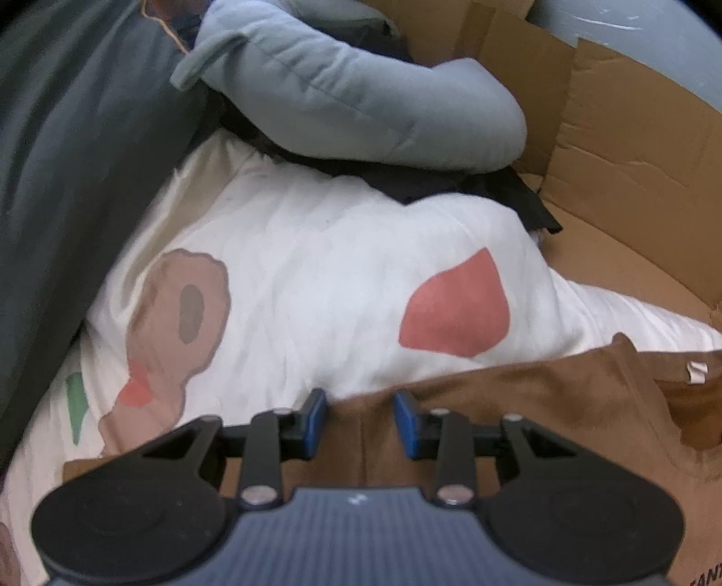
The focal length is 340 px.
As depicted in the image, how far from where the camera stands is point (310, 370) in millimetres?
159

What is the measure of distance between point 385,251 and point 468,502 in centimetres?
13.9

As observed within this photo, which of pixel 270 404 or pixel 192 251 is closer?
pixel 270 404

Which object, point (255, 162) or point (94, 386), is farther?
point (255, 162)

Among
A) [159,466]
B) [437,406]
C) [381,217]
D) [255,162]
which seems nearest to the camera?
[159,466]

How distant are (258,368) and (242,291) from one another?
44 mm

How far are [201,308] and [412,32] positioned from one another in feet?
1.123

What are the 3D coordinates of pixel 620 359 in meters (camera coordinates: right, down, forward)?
(0.174, 0.028, 0.172)

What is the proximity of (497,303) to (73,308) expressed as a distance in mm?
277

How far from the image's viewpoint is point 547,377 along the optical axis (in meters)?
0.165

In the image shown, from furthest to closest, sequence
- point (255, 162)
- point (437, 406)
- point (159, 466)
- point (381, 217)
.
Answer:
point (255, 162) → point (381, 217) → point (437, 406) → point (159, 466)

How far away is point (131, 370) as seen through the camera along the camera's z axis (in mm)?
181

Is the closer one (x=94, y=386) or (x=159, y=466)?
(x=159, y=466)

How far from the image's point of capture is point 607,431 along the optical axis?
15.4cm

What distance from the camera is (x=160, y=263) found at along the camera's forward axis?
0.613 ft

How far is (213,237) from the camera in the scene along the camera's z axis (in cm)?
19.2

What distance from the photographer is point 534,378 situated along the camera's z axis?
0.539 ft

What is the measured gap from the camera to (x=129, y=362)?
18.1cm

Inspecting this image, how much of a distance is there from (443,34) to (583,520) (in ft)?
1.278

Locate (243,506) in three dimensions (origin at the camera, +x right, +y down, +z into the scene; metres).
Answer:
(-0.023, 0.038, 0.056)

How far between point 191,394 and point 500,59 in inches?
15.60

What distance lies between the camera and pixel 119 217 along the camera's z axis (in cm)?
17.3

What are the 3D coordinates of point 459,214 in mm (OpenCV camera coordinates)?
(60, -62, 188)
